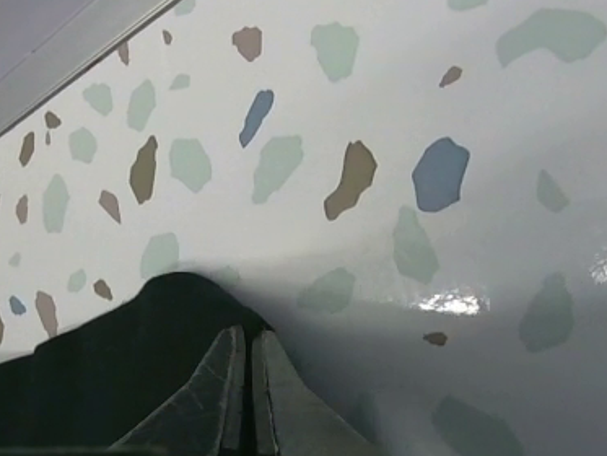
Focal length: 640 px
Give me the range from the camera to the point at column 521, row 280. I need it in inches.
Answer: 5.1 inches
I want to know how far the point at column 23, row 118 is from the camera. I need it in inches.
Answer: 9.4 inches
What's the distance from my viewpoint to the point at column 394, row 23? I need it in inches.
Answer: 5.8 inches
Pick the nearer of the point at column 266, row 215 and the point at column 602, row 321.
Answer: The point at column 602, row 321
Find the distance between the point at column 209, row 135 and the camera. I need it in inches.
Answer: 7.1 inches
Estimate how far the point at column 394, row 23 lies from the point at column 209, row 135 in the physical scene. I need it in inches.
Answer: 2.4 inches
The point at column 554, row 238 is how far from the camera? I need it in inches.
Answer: 5.0 inches
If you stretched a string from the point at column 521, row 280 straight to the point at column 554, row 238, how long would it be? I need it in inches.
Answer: 0.4 inches
